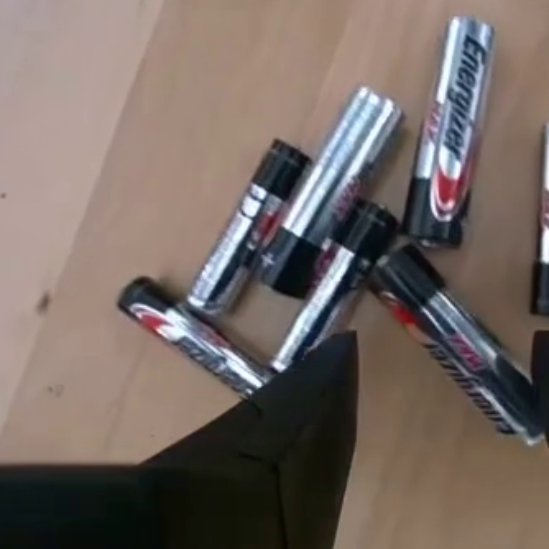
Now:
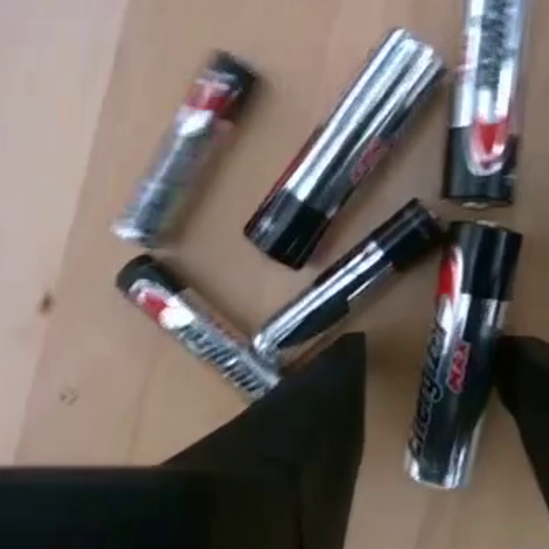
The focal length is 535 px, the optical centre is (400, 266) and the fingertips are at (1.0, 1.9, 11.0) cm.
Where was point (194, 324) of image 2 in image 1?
[189, 338]
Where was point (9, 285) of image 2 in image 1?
[9, 283]
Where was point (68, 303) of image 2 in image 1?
[64, 304]
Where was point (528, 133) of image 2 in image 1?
[477, 187]
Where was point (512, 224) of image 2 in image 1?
[458, 264]
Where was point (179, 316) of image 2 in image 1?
[175, 331]
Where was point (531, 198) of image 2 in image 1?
[476, 244]
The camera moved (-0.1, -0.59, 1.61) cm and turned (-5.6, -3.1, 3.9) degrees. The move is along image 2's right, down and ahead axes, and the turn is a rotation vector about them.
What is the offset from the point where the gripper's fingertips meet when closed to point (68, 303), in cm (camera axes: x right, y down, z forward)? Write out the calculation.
Match in image 1: (64, 304)
Lens distortion: small
Without the rotation = (64, 304) rotated by (5.6, 3.1, -3.9) degrees = (106, 272)
Shift in x = 106 - 68 = 38 px
Pixels from centre = 106 - 400 = -294 px
Depth = (focal length · move right - pixels from centre · move ahead) / shift = (535 · (-0.1) - (-294) · 1.61) / 38 = (-53.5 - (-473.34)) / 38 = 419.84 / 38 = 11.0 cm
Right of the camera = (x - centre x) · depth / focal length = (68 - 400) · 11.0 / 535 = -6.8 cm
Down from the camera = (y - centre y) · depth / focal length = (303 - 266) · 11.0 / 535 = 0.8 cm
From the fingertips = (right, down, depth) - fingertips = (-6.8, 0.8, 11.0) - (1.0, 1.9, 11.0) = (-7.8, -1.1, 0.0) cm
Between the fingers? no
